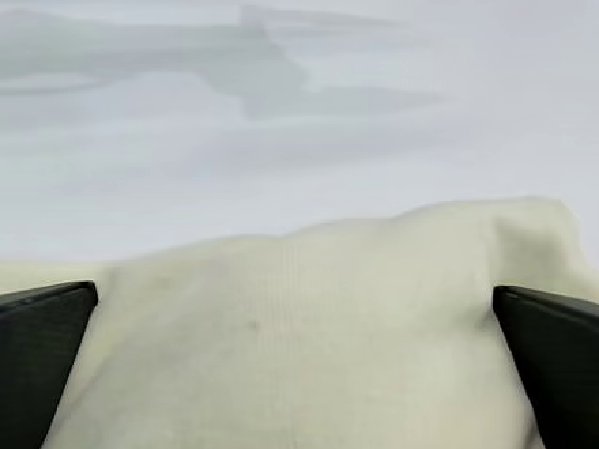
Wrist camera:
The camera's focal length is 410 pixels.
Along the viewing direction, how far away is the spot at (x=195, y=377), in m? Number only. 0.067
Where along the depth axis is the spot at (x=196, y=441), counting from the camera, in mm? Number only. 60
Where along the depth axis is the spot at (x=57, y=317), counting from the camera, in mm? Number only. 79
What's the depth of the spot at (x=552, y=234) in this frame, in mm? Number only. 107
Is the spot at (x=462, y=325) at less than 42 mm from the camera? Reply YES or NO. NO
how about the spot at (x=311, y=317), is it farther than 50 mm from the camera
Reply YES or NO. YES
